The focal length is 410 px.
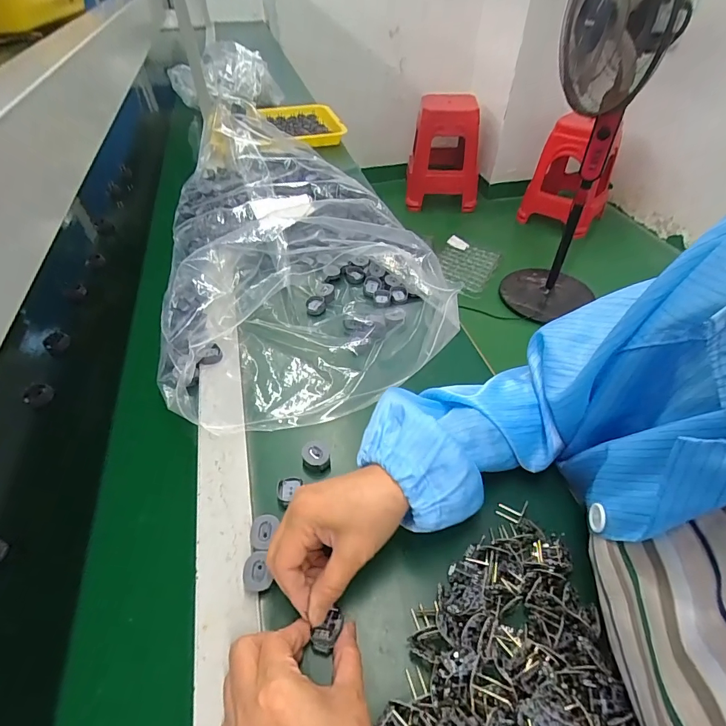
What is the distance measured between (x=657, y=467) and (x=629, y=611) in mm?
95

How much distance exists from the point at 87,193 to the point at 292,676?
0.875 meters

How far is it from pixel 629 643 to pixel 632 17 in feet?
4.575

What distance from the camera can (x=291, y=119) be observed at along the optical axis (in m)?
1.079

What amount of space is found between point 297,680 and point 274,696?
16 millimetres

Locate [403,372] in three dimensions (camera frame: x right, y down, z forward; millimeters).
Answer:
(49, 12, 490)

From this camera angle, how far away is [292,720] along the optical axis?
222 millimetres

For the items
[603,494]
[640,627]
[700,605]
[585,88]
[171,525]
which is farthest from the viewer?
[585,88]

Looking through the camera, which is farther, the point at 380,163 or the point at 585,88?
the point at 380,163

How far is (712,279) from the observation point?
233mm

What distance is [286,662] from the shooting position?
0.821 feet

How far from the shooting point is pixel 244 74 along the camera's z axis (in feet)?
3.750

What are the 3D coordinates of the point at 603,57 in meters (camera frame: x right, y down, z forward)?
(0.670, -0.853, 1.145)

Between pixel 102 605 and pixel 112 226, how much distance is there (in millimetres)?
714

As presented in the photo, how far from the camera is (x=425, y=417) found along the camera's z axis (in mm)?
317

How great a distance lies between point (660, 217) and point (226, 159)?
2.197m

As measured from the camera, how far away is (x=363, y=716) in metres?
0.238

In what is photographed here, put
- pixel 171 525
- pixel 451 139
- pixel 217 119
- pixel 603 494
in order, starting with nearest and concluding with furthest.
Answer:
pixel 603 494 → pixel 171 525 → pixel 217 119 → pixel 451 139

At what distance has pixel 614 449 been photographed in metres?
0.297

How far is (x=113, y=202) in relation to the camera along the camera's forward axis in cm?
84.3

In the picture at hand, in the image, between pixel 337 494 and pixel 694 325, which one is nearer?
pixel 694 325

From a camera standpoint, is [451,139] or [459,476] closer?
[459,476]

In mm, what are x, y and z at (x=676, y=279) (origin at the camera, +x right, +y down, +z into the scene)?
(196, -52, 256)
